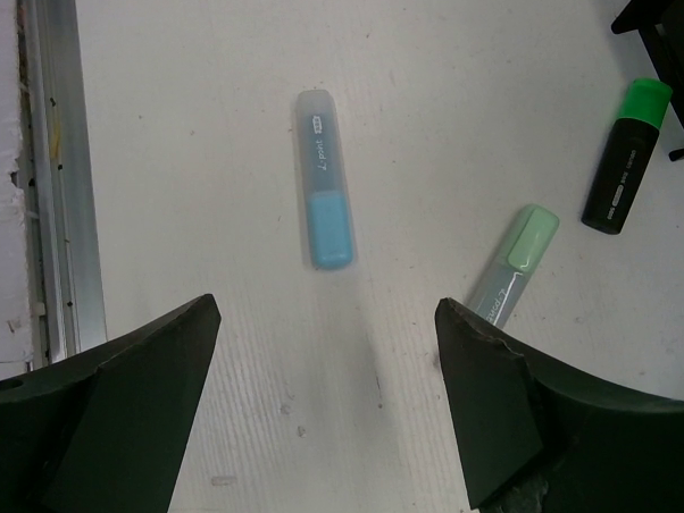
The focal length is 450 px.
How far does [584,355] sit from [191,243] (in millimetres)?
252

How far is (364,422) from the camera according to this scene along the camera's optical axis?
0.26 m

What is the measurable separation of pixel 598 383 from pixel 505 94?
0.27 m

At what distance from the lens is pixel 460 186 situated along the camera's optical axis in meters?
0.29

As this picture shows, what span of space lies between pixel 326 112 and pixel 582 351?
0.22 m

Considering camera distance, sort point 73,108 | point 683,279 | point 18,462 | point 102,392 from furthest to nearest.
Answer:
1. point 73,108
2. point 683,279
3. point 102,392
4. point 18,462

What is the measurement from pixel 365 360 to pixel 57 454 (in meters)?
0.21

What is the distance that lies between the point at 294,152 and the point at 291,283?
8.7 cm

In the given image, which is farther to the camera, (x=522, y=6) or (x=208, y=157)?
(x=522, y=6)

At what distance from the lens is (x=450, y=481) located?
0.823 ft

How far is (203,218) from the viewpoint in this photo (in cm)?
28.5

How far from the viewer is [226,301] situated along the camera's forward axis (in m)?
0.27

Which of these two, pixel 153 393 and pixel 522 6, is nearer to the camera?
pixel 153 393

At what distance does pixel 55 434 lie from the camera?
6.8 centimetres

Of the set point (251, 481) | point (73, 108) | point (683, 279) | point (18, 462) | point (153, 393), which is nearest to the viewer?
point (18, 462)

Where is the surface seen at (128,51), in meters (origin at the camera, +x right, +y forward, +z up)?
(-0.150, 0.312, 0.144)

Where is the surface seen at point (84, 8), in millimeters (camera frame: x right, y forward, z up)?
(-185, 319, 179)

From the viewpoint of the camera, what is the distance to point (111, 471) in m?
0.08

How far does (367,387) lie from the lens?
0.861 ft

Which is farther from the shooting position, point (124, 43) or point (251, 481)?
point (124, 43)

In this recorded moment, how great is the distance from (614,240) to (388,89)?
178 millimetres

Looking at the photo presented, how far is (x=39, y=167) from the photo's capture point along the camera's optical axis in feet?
0.98

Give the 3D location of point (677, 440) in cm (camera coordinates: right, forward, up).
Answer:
(3.5, 4.6, -1.9)
